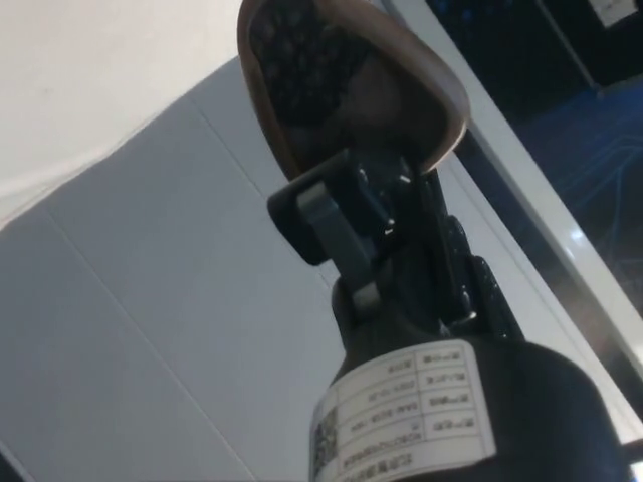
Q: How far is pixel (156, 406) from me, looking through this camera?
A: Approx. 139.8 centimetres.
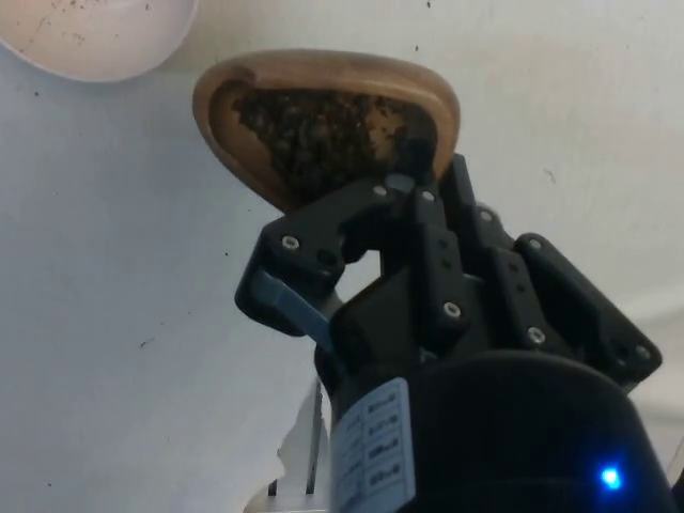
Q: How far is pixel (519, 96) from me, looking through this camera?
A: Approx. 45.1 centimetres.
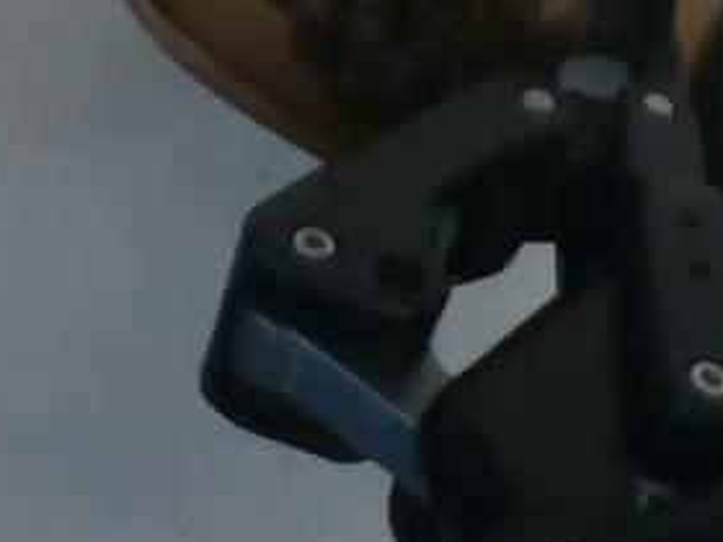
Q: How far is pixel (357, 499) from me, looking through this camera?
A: Approx. 51.7 centimetres.
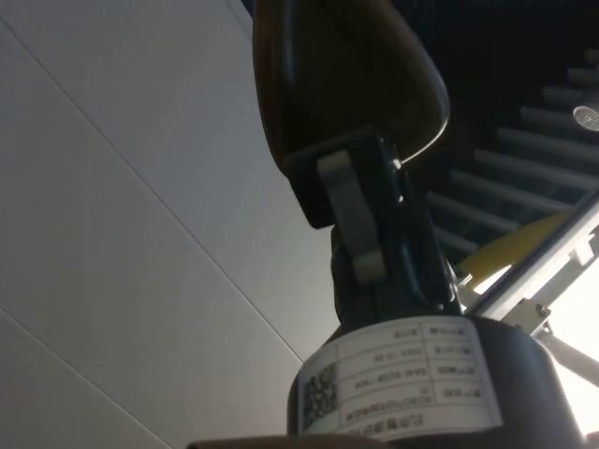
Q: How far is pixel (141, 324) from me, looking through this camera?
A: Approx. 135.5 centimetres.
